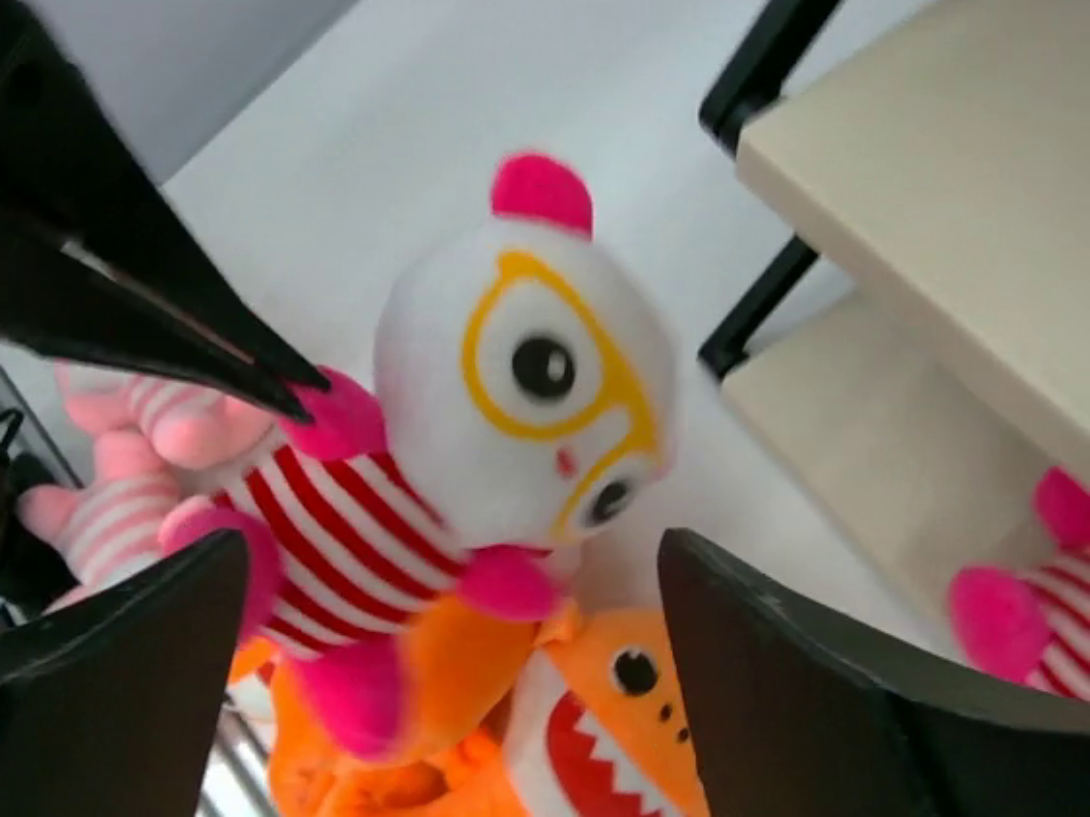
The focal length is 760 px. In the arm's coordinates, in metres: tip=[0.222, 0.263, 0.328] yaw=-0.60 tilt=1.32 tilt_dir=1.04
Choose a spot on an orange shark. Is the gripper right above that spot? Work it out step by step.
Orange shark: at (590, 792)
Where the gripper would land: (569, 686)
Error right in the image: about 0.007 m
Error up in the image: about -0.044 m
Image right, in the arm's axes = (cos(yaw), sin(yaw)) = (cos(-0.60), sin(-0.60)) = (0.825, -0.565)
Image up, in the arm's axes = (-sin(yaw), cos(yaw)) = (0.565, 0.825)
Move = error right * image right + error up * image up = 0.007 * (0.825, -0.565) + (-0.044) * (0.565, 0.825) = (-0.019, -0.040) m
New position = tip + move = (0.222, 0.263) + (-0.019, -0.040) = (0.203, 0.223) m
Distance to move = sqrt((-0.019)^2 + (-0.040)^2) = 0.044 m
Lined up (within 0.02 m)? 0.044 >= 0.02, so no
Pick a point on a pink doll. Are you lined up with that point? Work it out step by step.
Pink doll: at (516, 425)
Where the gripper would land: (569, 686)
Error right in the image: about 0.004 m
Error up in the image: about 0.055 m
Image right, in the arm's axes = (cos(yaw), sin(yaw)) = (cos(-0.60), sin(-0.60)) = (0.825, -0.565)
Image up, in the arm's axes = (-sin(yaw), cos(yaw)) = (0.565, 0.825)
Move = error right * image right + error up * image up = 0.004 * (0.825, -0.565) + 0.055 * (0.565, 0.825) = (0.034, 0.043) m
New position = tip + move = (0.222, 0.263) + (0.034, 0.043) = (0.256, 0.306) m
Distance to move = sqrt(0.034^2 + 0.043^2) = 0.055 m
Lined up (within 0.02 m)? 0.055 >= 0.02, so no
